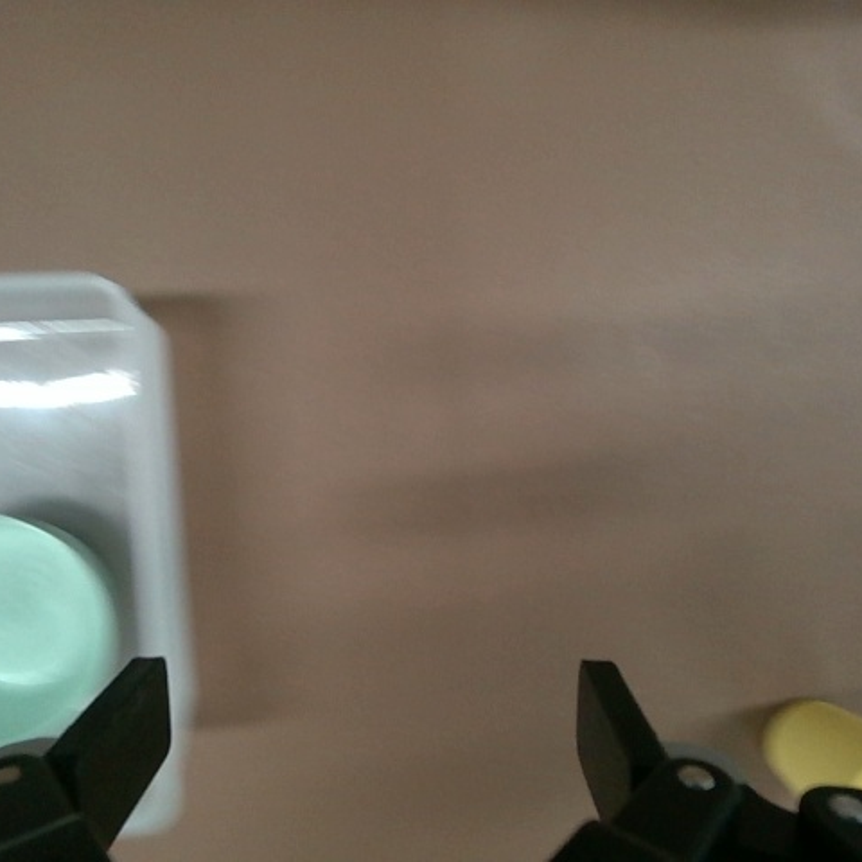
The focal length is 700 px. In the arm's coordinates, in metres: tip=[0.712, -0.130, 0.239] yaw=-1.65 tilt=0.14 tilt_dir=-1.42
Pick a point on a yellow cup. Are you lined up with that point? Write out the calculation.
Yellow cup: at (816, 744)
Spot straight below the gripper: (344, 525)
Error right in the image ≈ 0.275 m
Error up in the image ≈ -0.139 m
Image right, in the arm's axes = (cos(yaw), sin(yaw)) = (cos(-1.65), sin(-1.65)) = (-0.079, -0.997)
Image up, in the arm's axes = (-sin(yaw), cos(yaw)) = (0.997, -0.079)
Move = error right × image right + error up × image up = 0.275 × (-0.079, -0.997) + (-0.139) × (0.997, -0.079) = (-0.160, -0.263) m
New position = tip + move = (0.712, -0.130) + (-0.160, -0.263) = (0.552, -0.393) m
Length of the move = √((-0.160)² + (-0.263)²) = 0.308 m
Lined up (within 0.02 m)? 0.308 ≥ 0.02, so no
